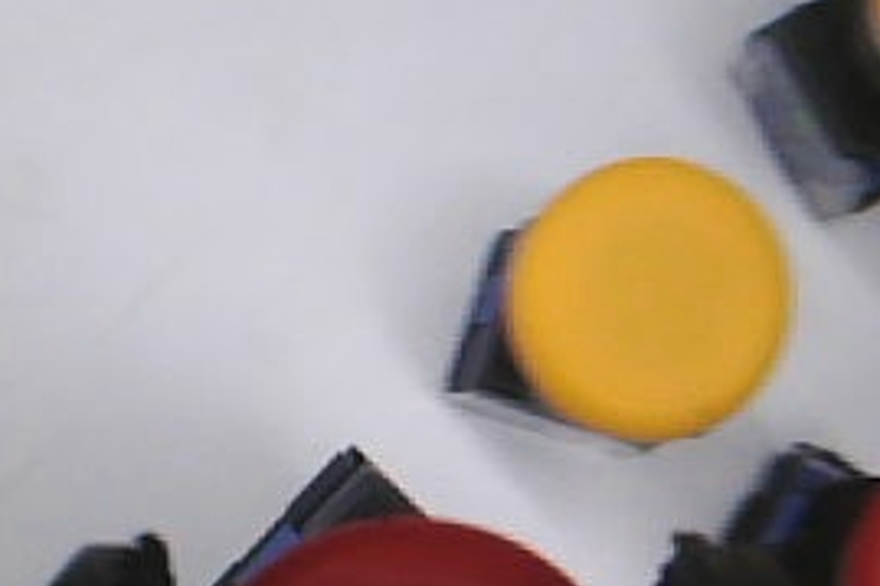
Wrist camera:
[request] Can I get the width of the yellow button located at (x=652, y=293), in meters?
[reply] I'd estimate 0.039 meters.
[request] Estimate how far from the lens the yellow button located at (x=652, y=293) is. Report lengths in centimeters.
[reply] Maybe 21.2 centimeters.
